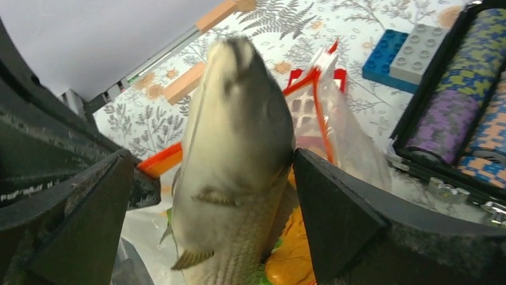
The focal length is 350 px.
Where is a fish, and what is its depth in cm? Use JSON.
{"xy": [237, 143], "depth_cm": 12.3}
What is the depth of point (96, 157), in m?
0.157
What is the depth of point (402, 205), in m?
0.085
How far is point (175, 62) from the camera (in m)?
0.545
